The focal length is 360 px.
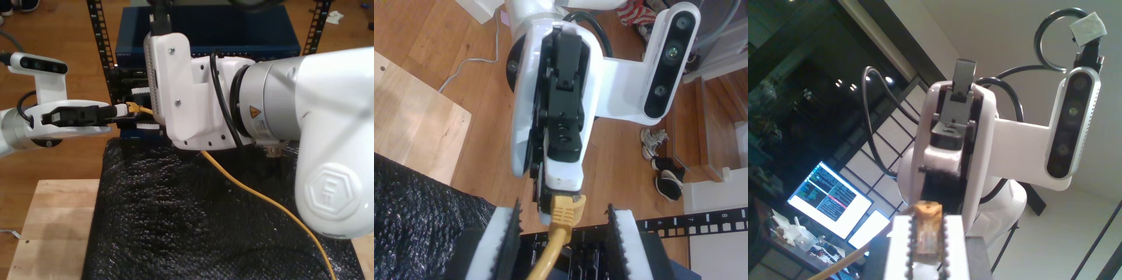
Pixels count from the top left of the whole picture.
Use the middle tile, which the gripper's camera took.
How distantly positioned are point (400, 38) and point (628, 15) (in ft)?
7.877

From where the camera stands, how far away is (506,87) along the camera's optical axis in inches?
78.65

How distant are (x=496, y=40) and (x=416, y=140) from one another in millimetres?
1501

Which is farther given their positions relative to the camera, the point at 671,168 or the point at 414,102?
the point at 671,168

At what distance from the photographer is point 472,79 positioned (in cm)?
181.2

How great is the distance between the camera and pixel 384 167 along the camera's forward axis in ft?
1.511

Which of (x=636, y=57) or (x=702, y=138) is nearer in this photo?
(x=702, y=138)

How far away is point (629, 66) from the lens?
28.0cm

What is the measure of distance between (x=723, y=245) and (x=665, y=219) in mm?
2914

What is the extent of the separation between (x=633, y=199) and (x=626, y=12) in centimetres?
179.8

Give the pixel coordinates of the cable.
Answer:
(550, 256)

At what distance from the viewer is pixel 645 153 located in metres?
3.064

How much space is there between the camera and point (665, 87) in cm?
27.5

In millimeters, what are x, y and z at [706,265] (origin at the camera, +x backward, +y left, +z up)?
(-3057, -1206, -1084)

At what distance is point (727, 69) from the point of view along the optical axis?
360.6cm

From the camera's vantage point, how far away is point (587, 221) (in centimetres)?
223.6

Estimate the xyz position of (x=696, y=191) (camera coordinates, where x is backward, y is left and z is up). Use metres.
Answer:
(-3.284, -1.206, -0.486)

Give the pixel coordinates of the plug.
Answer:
(564,210)

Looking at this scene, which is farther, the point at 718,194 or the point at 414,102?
the point at 718,194
